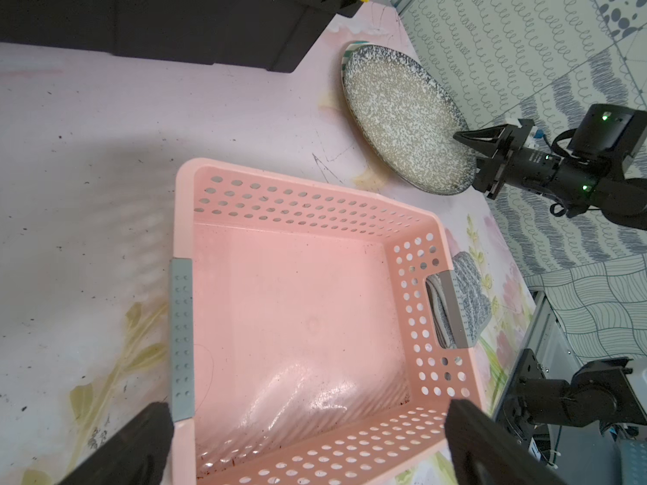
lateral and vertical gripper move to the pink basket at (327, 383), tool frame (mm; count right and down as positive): (18, 149)
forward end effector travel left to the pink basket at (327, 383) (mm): 141
